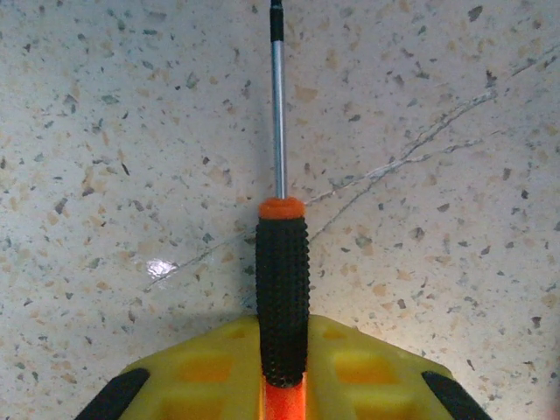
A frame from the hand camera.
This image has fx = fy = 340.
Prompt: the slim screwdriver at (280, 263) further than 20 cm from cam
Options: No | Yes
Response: No

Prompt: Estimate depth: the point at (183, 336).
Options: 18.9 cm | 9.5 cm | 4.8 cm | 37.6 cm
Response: 9.5 cm

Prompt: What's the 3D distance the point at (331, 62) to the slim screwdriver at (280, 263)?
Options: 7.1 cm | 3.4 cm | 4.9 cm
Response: 4.9 cm

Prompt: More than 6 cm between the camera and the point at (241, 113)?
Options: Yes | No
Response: Yes

